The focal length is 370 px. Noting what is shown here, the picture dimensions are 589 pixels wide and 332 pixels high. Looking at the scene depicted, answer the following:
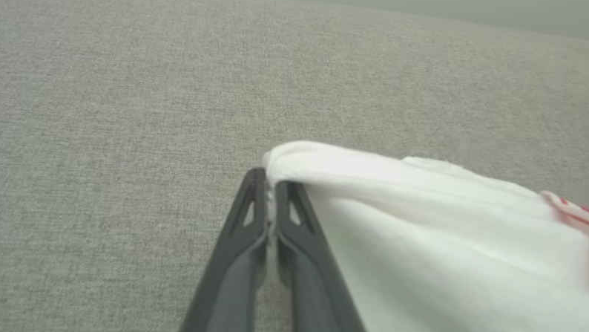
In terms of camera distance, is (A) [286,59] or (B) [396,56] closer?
(A) [286,59]

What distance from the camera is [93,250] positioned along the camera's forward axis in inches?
5.38

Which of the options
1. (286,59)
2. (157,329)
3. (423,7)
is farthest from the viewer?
(423,7)

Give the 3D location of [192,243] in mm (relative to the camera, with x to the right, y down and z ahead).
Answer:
(-42, 32, 147)

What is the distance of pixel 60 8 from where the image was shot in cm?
25.4

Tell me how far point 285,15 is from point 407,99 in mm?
136

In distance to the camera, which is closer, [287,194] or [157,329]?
[287,194]

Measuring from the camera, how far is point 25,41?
0.706 ft

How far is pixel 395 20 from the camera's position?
350mm

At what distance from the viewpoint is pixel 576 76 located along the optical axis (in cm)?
32.7

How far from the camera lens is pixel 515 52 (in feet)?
1.12

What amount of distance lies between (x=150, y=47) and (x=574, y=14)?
2.403 feet

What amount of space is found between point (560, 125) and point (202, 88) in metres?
0.24

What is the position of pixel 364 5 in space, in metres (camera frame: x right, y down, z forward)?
(0.115, -0.265, 0.600)

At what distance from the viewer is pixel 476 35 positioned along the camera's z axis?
1.181 ft

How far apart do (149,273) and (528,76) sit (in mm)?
316

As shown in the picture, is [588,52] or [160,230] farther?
[588,52]

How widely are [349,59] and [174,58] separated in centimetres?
12.4

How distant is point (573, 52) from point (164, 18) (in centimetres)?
39.8

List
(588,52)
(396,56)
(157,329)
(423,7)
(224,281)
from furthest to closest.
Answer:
(423,7)
(588,52)
(396,56)
(157,329)
(224,281)

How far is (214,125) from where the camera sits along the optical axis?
0.633 feet

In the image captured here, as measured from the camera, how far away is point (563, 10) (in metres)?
0.64

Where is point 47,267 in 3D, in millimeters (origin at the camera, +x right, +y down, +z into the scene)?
(-94, 39, 129)
